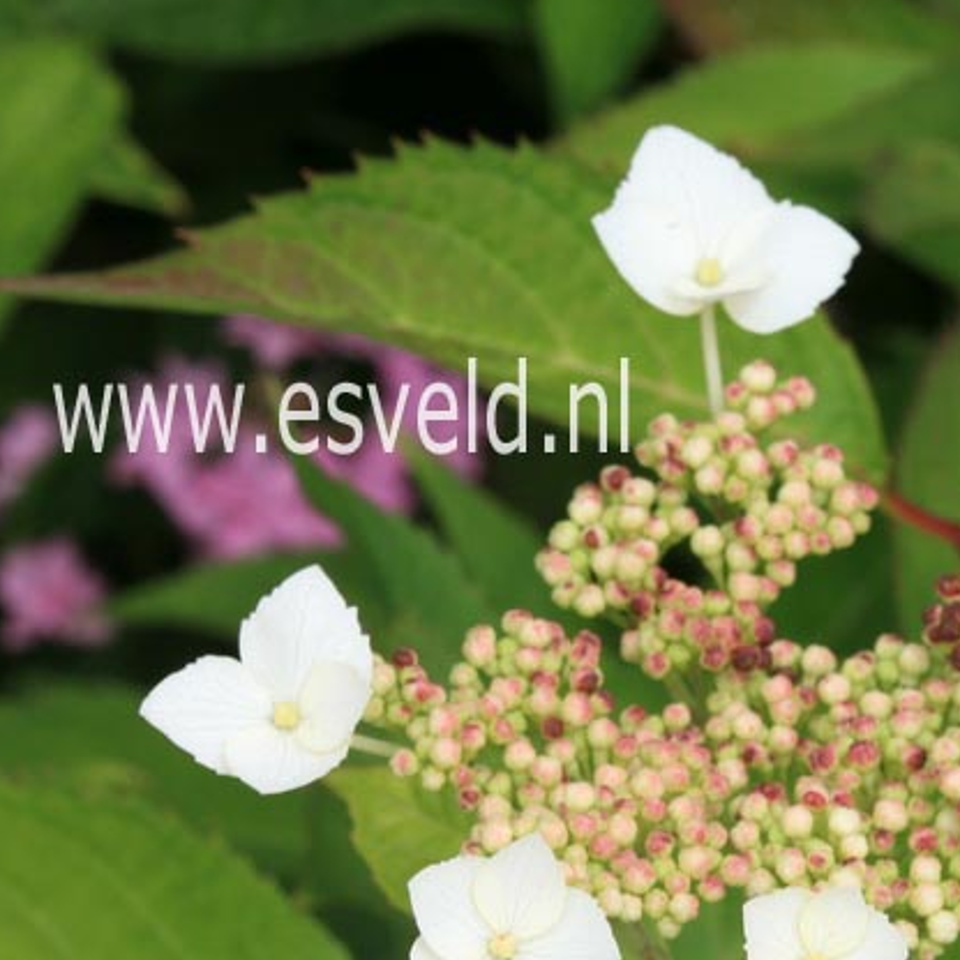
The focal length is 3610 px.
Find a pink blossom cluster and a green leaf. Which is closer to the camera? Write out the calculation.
Pink blossom cluster: pixel (792, 711), depth ~ 31.6 cm
Green leaf: pixel (478, 289), depth ~ 37.7 cm
Comparison: 31.6 < 37.7
Closer: pink blossom cluster
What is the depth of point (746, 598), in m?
0.323
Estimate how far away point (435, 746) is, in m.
0.313
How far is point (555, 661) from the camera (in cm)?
31.9
